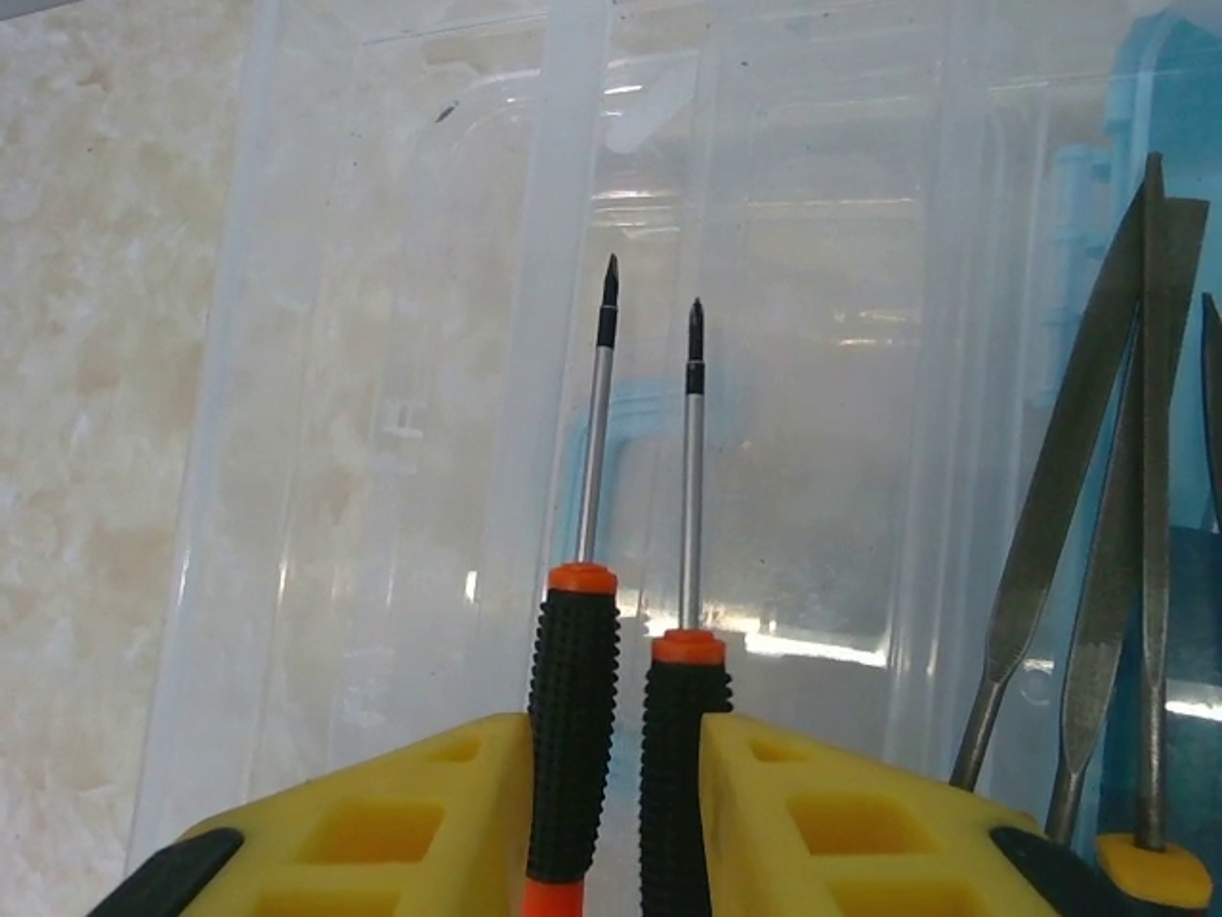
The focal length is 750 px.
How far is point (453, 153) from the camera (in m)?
0.278
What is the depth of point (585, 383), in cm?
24.9
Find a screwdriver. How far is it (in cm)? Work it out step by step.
Position in the image: (569, 705)
Endpoints: (548, 583), (616, 588)
Size in pixels = sqrt((616 - 548)**2 + (588 - 583)**2) = 68 px
Actual size ~ 1.1 cm
Distance from the camera = focal length * actual size / size in pixels = 750 * 1.1 / 68 = 12.1 cm
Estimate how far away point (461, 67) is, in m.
0.281
